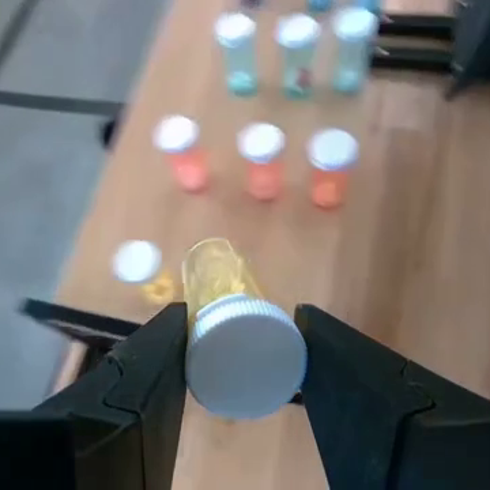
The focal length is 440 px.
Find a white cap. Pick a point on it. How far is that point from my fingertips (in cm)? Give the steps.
Where the fingertips would meet: at (249, 325), depth ~ 11.0 cm
White cap: at (247, 351), depth ~ 8.8 cm
Forward = object depth - fingertip depth = 8.8 - 11.0 = -2.2 cm
Right of the fingertips ~ -0.2 cm
Down from the fingertips ~ 0.2 cm
Distance = sqrt(forward**2 + right**2 + down**2) = sqrt((-2.2)**2 + (-0.2)**2 + 0.2**2) = 2.2 cm
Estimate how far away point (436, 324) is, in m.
0.41
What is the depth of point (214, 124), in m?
0.37
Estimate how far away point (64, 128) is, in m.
1.73
